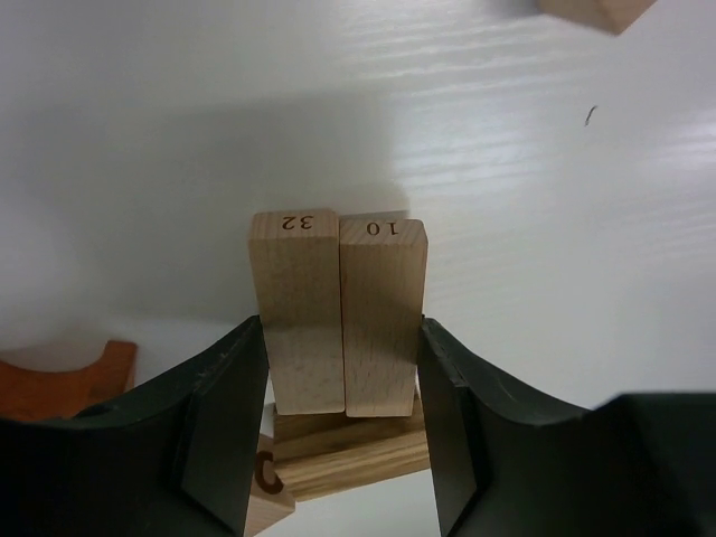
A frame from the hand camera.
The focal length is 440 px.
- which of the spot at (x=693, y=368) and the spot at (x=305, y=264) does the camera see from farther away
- the spot at (x=693, y=368)
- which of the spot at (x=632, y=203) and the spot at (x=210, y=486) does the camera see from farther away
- the spot at (x=632, y=203)
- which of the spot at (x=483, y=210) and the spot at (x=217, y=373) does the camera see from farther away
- the spot at (x=483, y=210)
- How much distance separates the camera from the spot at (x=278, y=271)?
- 0.123 meters
